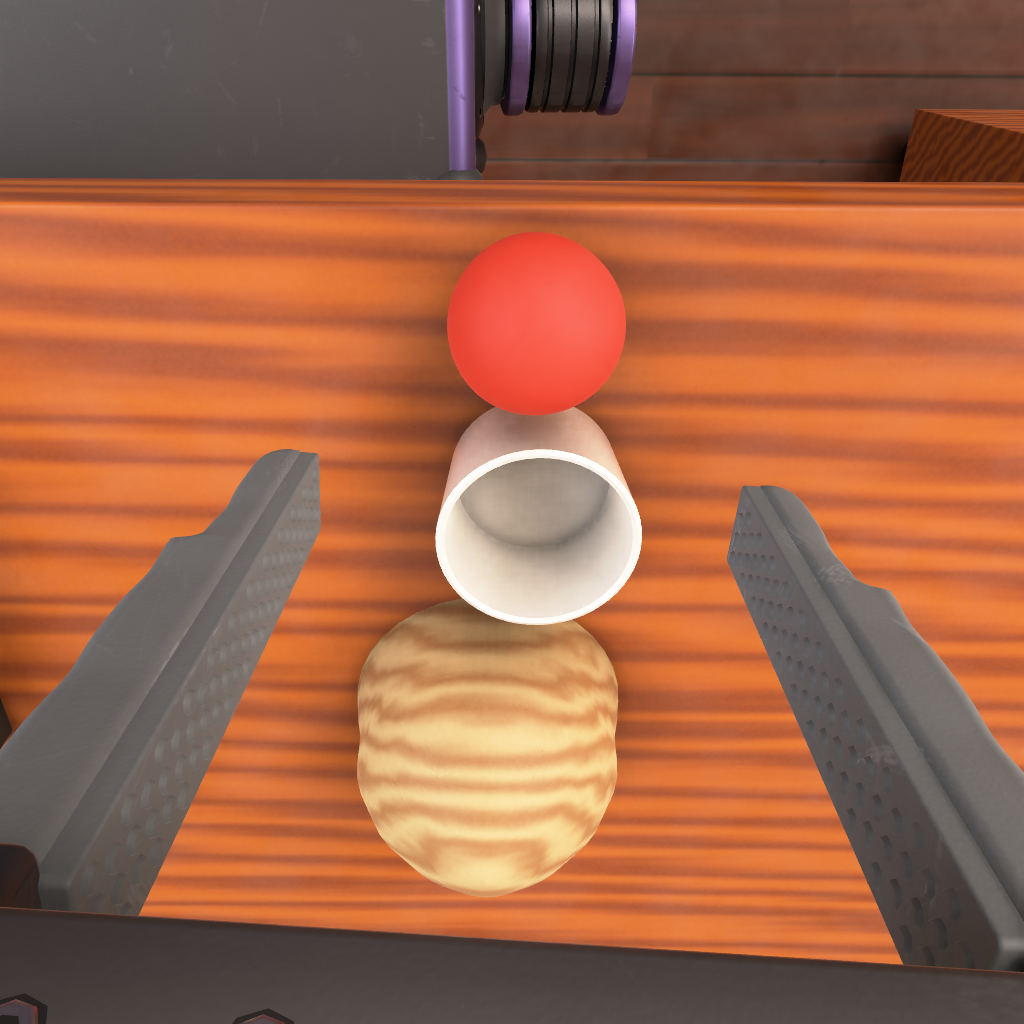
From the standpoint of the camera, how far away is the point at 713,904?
1.551ft

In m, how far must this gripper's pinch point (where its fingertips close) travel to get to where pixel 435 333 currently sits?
0.157

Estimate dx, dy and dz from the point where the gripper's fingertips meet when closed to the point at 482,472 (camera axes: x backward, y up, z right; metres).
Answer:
(-0.109, 0.012, -0.013)

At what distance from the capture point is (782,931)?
486 mm

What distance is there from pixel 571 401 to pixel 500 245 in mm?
50

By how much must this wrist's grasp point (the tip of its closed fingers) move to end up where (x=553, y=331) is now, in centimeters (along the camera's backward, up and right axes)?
(-7.4, 5.0, 0.9)

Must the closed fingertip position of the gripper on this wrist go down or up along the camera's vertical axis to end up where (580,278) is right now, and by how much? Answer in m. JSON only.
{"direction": "up", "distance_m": 0.066}

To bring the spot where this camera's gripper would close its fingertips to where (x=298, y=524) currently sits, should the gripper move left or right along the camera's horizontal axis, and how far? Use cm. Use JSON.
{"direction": "left", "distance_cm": 4.1}

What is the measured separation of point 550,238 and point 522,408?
1.98 inches

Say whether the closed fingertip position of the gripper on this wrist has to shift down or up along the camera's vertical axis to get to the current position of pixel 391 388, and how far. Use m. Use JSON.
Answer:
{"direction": "up", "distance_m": 0.045}

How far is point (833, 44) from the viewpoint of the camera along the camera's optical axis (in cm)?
93.7

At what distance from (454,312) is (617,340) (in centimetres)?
4.9

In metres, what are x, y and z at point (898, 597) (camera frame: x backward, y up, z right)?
(-0.371, -0.037, 0.167)

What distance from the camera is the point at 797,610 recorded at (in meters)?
0.131

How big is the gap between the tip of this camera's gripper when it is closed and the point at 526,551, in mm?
174

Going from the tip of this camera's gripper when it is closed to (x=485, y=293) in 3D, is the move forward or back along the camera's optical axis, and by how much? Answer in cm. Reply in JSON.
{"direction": "forward", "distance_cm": 7.7}

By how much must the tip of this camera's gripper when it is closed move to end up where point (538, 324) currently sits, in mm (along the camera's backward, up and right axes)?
(-73, 52, 4)

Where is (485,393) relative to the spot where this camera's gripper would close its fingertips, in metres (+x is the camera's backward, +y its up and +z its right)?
(-0.093, 0.035, -0.011)

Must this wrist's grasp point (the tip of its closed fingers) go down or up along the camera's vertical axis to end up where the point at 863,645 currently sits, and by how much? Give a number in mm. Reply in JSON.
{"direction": "down", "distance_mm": 19}

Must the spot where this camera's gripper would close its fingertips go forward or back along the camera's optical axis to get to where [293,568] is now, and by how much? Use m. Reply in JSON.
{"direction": "back", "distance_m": 0.019}
